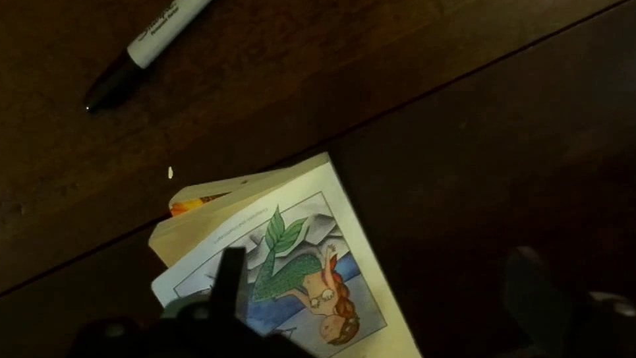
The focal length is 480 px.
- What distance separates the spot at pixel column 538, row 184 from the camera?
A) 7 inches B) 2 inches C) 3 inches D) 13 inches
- D
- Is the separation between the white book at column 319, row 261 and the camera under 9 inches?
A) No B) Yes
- A
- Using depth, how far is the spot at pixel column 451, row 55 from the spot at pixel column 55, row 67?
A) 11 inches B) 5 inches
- A
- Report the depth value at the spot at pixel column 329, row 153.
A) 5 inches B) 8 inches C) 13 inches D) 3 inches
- C
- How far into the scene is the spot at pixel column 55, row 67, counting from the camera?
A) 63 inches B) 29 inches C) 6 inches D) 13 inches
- D
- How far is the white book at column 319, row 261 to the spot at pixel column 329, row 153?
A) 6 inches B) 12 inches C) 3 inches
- C
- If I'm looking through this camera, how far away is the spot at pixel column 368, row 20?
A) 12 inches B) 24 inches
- A
